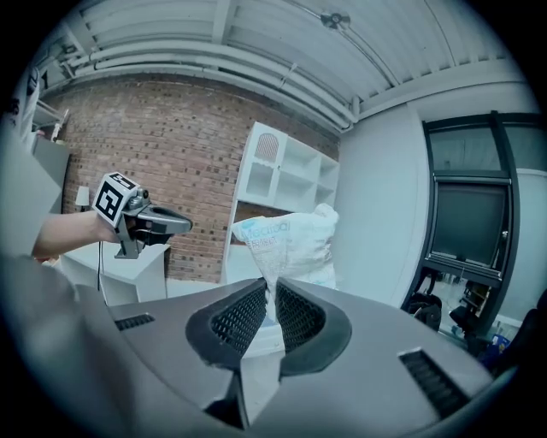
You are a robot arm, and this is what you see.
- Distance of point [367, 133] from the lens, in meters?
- It's roughly 1.262 m from the lens.
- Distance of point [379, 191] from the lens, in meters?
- It's roughly 1.118 m from the lens.
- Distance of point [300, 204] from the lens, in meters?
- It's roughly 1.379 m from the lens.
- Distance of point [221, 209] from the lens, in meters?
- It's roughly 1.204 m from the lens.
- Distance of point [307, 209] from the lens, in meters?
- It's roughly 1.273 m from the lens.
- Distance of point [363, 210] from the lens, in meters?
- It's roughly 1.263 m from the lens.
